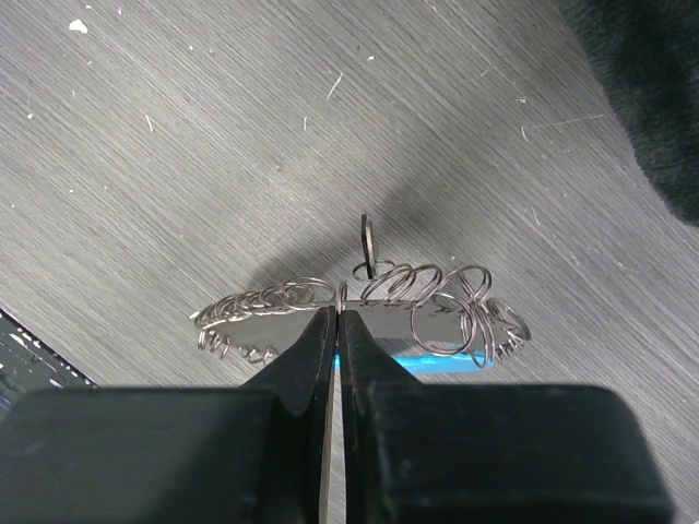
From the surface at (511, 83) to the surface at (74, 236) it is 287 millimetres.
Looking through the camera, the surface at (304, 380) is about 85 millimetres away.
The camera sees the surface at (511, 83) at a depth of 236 millimetres.
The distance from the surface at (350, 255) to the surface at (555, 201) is 126 millimetres.
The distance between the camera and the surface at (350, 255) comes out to 269 millimetres.
